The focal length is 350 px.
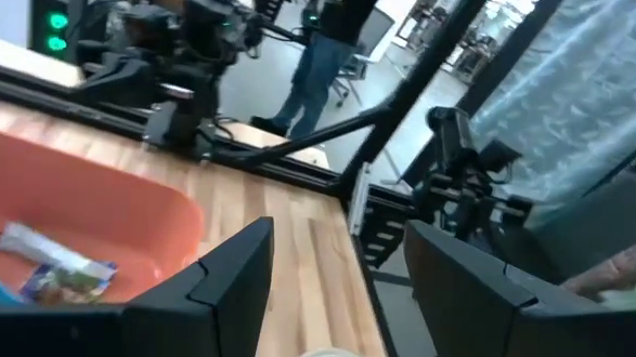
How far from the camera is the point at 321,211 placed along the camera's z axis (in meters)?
0.759

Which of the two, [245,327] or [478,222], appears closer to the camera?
[245,327]

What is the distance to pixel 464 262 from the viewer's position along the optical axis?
7.5 centimetres

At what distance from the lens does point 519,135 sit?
256.6cm

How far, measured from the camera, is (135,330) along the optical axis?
0.035m

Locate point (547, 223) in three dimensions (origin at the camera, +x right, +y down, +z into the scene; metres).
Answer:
(1.298, 0.254, 1.980)

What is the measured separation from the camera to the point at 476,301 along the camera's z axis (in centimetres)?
6.9

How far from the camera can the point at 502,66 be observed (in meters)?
2.746

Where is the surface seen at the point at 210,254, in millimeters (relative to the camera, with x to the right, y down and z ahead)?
(-24, 17, 77)

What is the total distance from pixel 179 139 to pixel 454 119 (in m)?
0.684

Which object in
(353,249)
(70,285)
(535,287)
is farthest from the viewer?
(353,249)

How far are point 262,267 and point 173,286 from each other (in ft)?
0.091

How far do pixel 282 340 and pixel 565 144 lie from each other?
2.480 metres

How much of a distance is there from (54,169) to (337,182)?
557mm

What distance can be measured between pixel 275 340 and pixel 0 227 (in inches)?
14.16

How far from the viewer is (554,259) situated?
1.852 meters

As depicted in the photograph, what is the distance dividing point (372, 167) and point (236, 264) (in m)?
0.743

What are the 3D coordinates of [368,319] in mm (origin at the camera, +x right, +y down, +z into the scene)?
(84, 235, 583)

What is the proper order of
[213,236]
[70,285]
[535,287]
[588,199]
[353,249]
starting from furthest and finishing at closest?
1. [588,199]
2. [353,249]
3. [213,236]
4. [70,285]
5. [535,287]

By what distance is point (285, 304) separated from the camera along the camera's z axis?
1.732ft

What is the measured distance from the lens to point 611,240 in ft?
5.448

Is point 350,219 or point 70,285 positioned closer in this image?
point 70,285

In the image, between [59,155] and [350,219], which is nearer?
[59,155]
